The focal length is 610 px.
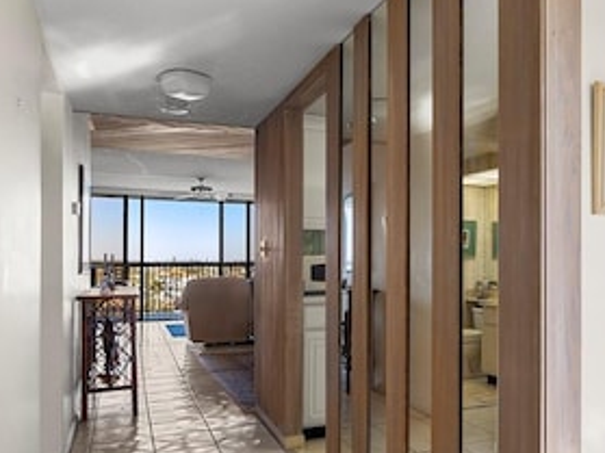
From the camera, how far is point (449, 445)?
5.86 feet

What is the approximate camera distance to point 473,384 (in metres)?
1.68

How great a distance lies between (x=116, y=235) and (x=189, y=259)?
4.50 feet

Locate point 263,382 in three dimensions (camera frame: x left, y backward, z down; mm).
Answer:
(244, -4548, 1154)

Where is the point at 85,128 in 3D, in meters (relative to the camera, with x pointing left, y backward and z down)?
(1.50, -4.94, -0.69)

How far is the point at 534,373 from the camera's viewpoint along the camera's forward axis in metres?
1.39

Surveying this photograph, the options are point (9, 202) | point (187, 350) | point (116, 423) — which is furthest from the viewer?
point (187, 350)

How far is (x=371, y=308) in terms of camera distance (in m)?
2.53

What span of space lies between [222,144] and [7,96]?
4847 millimetres

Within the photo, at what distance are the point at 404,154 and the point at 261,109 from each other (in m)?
2.30

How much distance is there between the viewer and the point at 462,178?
1.77 m

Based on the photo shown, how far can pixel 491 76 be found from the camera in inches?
65.5

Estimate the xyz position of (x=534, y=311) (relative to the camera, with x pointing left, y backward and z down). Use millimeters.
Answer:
(-571, -1395, 208)

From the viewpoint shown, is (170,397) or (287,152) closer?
(287,152)

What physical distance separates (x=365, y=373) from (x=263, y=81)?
1.92 meters

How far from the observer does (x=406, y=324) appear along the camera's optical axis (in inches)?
86.4

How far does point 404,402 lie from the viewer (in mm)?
2185

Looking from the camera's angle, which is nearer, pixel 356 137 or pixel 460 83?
pixel 460 83

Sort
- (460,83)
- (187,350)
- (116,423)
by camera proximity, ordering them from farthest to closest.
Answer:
(187,350), (116,423), (460,83)

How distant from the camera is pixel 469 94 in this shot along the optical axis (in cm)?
178

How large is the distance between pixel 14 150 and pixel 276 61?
1.47 meters

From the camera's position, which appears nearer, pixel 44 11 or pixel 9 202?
pixel 9 202

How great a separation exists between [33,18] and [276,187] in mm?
1807
